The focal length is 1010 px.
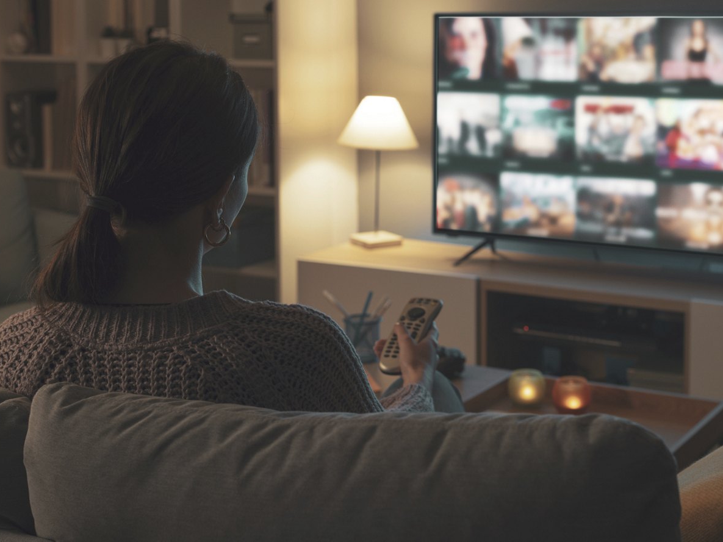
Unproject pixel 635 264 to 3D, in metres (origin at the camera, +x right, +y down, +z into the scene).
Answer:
(0.98, -0.02, 3.57)

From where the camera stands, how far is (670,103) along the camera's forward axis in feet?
10.5

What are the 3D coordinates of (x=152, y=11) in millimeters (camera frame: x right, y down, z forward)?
(-862, -1073, 4162)

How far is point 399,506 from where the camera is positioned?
0.75 metres

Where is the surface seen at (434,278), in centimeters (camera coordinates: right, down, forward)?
(25, 3, 343)

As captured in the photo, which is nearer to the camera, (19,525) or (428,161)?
(19,525)

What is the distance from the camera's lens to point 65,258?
119 cm

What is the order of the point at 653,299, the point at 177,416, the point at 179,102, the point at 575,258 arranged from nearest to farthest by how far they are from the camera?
the point at 177,416 → the point at 179,102 → the point at 653,299 → the point at 575,258

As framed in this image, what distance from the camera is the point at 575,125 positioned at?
11.0 ft

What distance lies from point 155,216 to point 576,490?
26.3 inches

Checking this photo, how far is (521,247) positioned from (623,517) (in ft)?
10.2

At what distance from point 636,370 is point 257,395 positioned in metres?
2.26

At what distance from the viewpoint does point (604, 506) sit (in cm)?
70

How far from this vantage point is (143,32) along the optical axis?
4.13 m

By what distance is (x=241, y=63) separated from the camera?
379cm

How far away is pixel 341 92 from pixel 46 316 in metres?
2.91

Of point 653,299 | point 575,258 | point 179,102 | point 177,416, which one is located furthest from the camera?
point 575,258

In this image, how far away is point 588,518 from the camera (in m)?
0.70

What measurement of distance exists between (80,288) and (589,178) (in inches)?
97.7

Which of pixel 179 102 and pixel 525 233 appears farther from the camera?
pixel 525 233

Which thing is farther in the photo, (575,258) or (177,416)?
(575,258)

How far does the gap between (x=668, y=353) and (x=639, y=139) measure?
701 mm

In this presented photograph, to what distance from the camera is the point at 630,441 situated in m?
0.72
